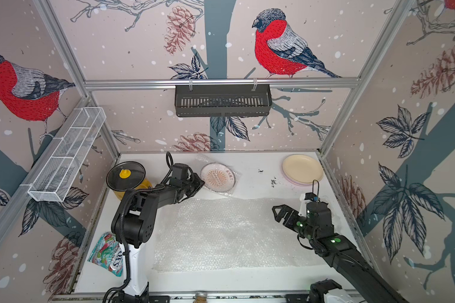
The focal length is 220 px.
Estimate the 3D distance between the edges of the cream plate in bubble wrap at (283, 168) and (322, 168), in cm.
20.6
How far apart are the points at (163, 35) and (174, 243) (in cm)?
82.2
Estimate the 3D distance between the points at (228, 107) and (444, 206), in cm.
83.4
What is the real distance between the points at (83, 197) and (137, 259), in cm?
55.5
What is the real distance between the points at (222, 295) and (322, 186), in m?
0.714
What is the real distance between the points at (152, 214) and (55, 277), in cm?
53.9
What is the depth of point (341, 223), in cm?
94.4
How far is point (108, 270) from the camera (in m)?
0.822
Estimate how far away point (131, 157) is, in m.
1.244
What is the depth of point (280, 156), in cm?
119.7
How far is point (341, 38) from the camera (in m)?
0.831
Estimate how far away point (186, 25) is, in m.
0.811
